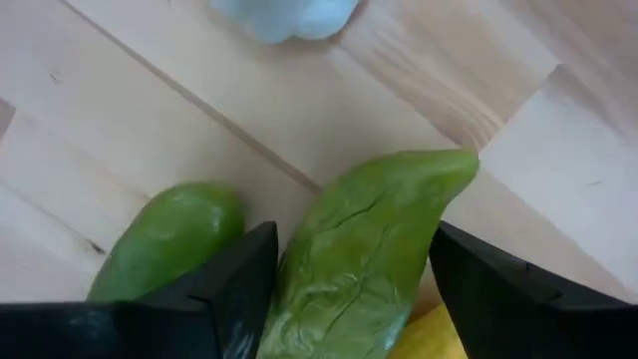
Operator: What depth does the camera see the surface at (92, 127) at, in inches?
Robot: 4.8 inches.
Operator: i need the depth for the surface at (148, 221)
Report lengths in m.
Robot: 0.105 metres.
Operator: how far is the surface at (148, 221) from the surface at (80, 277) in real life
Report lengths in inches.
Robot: 2.6 inches.
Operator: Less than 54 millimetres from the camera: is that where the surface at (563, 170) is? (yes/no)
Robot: No.
